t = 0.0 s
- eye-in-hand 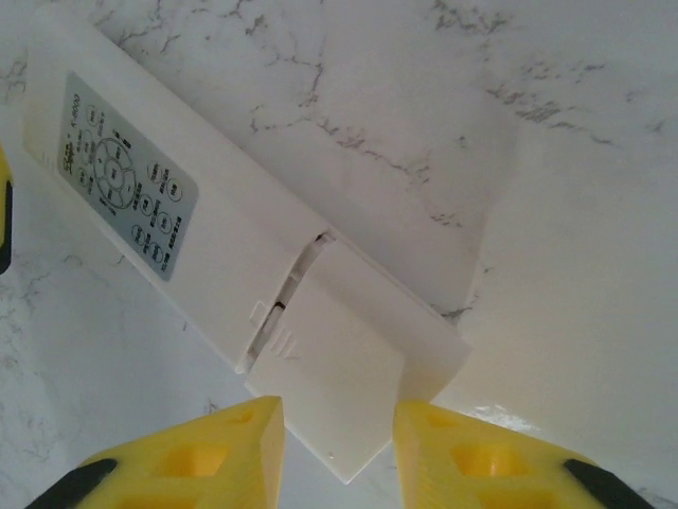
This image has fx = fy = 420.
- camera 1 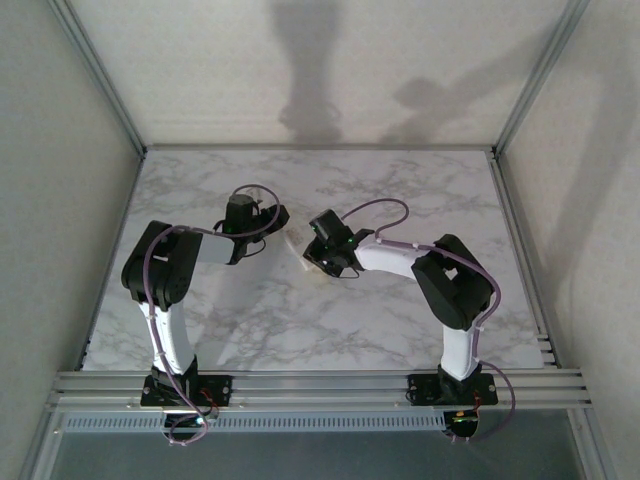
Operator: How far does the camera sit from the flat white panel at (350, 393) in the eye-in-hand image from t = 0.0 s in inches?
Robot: 3.9
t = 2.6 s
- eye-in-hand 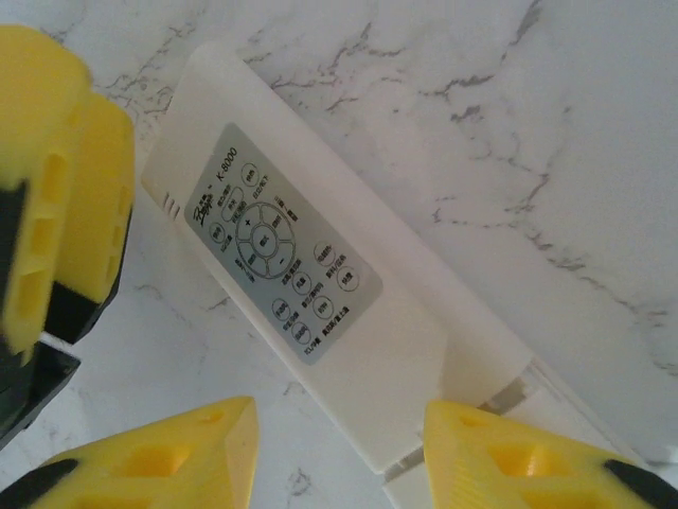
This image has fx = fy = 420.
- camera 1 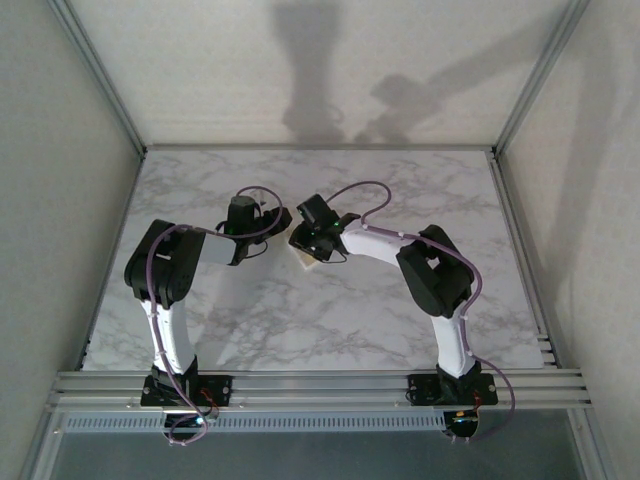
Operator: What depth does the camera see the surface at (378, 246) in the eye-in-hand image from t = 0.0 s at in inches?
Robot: 4.1
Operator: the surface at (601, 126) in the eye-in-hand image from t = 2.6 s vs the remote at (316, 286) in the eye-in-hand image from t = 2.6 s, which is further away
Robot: remote at (316, 286) in the eye-in-hand image from t = 2.6 s
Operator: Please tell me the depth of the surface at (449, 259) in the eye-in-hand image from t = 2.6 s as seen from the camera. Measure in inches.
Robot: 4.1
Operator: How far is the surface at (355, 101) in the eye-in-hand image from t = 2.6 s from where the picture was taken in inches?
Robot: 4.3
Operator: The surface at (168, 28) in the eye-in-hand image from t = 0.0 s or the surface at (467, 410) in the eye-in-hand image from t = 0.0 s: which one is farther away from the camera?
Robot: surface at (168, 28) in the eye-in-hand image from t = 0.0 s
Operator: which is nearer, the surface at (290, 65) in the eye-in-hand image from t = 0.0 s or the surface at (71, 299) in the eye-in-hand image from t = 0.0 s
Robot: surface at (290, 65) in the eye-in-hand image from t = 0.0 s
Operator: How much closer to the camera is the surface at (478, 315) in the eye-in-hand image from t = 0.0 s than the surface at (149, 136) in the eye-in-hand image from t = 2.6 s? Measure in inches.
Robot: 2.4
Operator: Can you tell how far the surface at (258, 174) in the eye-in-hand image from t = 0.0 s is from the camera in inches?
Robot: 4.2
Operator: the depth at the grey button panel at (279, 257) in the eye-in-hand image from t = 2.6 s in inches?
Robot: 4.3
